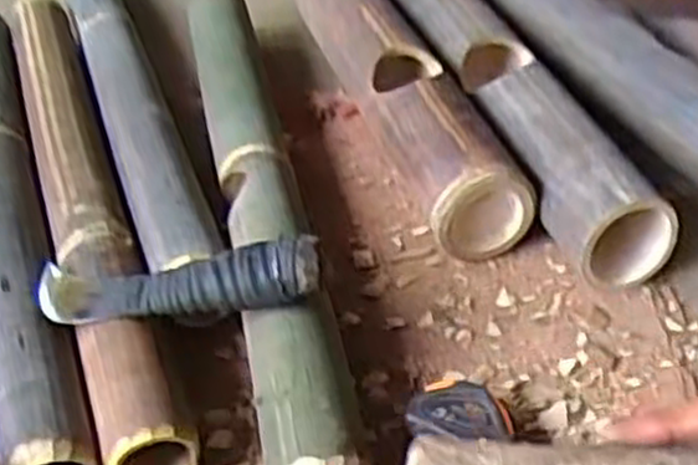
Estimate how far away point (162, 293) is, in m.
0.614
